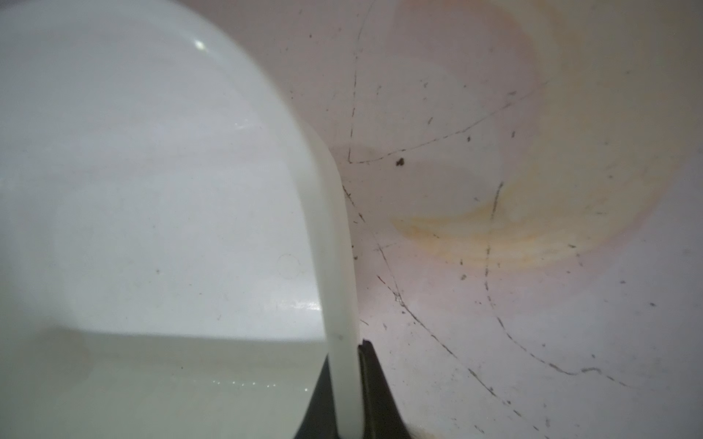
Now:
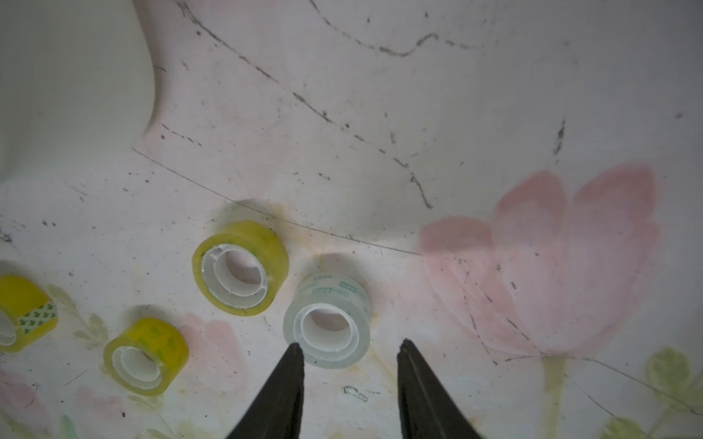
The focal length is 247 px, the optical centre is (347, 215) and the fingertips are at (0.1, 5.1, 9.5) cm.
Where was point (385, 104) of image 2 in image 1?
[545, 399]
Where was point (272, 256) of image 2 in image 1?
out of view
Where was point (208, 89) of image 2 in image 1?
[398, 345]
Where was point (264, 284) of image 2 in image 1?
out of view
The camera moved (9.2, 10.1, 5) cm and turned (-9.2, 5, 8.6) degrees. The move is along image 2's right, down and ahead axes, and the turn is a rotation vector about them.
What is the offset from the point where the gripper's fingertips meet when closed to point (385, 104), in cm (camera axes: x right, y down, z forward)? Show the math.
Same point in image 1: (545, 399)
Lens distortion: small, but non-square pixels can throw off triangulation
Depth ≈ 10.8 cm
Right of the camera ≈ 1.6 cm
Down from the camera ≈ -4.5 cm
Offset = (right, down, depth) − fingertips = (1.6, -4.5, 10.8) − (0.1, 5.1, 9.5) = (1.5, -9.6, 1.3) cm
Between the fingers? no
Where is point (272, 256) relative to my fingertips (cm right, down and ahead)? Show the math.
Same point in image 1: out of view, so can't triangulate
Depth ≈ 12.6 cm
Right of the camera = (x − centre x) × depth ÷ focal length = (272 − 347) × 12.6 ÷ 247 = -3.8 cm
Down from the camera = (y − centre y) × depth ÷ focal length = (256 − 215) × 12.6 ÷ 247 = 2.1 cm
Offset = (right, down, depth) − fingertips = (-3.8, 2.1, 12.6) − (0.1, 5.1, 9.5) = (-3.9, -3.0, 3.1) cm
Between the fingers? no
